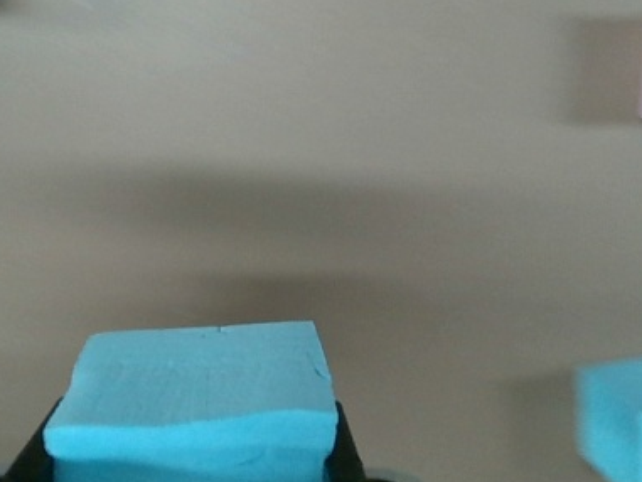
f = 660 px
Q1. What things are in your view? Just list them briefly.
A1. Two light blue blocks, dark gripper fingers, plain surface

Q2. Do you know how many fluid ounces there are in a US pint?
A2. There are 16 US fluid ounces in a US pint.

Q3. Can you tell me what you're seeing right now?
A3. I see a light blue foam-like block between my dark gripper fingers, with another light blue block at the right on a plain greyish-brown surface.

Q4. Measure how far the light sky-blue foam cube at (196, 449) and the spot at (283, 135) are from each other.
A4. Approximately 24.7 centimetres.

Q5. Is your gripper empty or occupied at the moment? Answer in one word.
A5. Occupied

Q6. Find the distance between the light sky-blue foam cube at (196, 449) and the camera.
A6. Approximately 13.1 centimetres.

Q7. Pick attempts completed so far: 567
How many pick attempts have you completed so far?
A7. I have completed 567 pick attempts so far.

